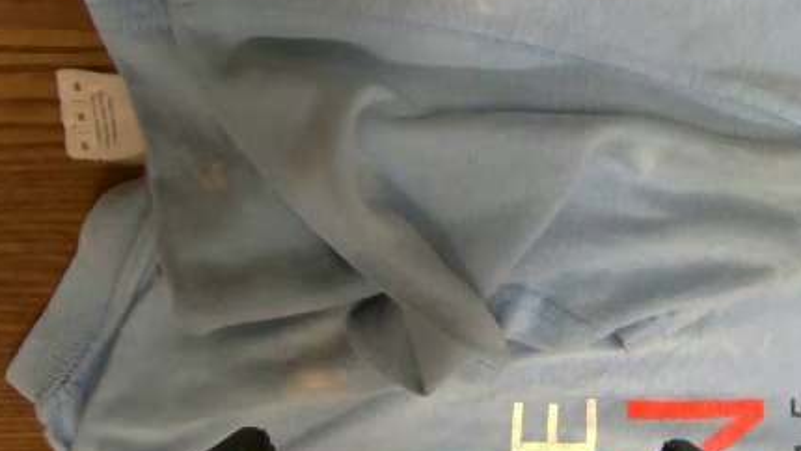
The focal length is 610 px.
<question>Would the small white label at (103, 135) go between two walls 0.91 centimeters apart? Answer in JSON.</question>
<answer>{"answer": false}</answer>
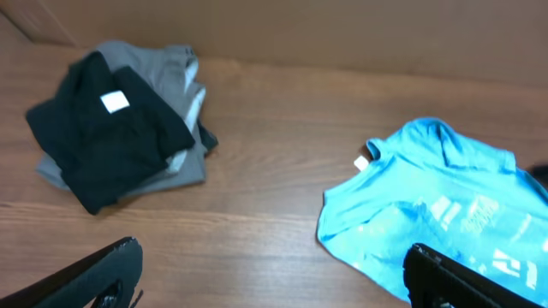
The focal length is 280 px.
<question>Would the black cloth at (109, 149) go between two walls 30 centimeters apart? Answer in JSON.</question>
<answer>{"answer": true}</answer>
